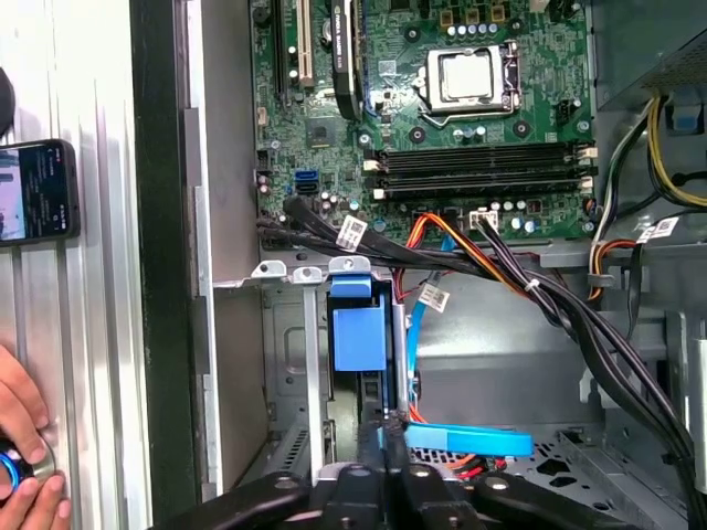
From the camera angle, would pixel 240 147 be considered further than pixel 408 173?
No

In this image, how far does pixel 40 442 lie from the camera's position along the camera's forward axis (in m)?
0.34

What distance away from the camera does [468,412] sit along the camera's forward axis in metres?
0.33

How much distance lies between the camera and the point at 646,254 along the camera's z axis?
24.6 cm

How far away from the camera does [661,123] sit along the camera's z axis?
1.037ft

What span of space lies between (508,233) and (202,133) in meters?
0.22

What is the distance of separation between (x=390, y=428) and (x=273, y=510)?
0.07 meters

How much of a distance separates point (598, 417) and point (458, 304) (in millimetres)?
134

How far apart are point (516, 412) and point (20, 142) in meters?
0.44

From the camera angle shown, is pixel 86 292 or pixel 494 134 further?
pixel 86 292

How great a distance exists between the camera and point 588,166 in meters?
0.29

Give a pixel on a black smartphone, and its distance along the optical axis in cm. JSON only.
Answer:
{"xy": [37, 191], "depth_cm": 34.3}

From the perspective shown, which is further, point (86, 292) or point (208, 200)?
point (86, 292)

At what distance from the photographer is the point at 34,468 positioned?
340 mm

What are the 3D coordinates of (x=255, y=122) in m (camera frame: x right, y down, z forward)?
(-0.073, -0.110, 0.325)

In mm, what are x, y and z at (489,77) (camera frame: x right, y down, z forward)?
(98, -138, 311)

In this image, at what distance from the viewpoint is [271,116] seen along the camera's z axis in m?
0.33

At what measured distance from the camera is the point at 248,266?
0.30m
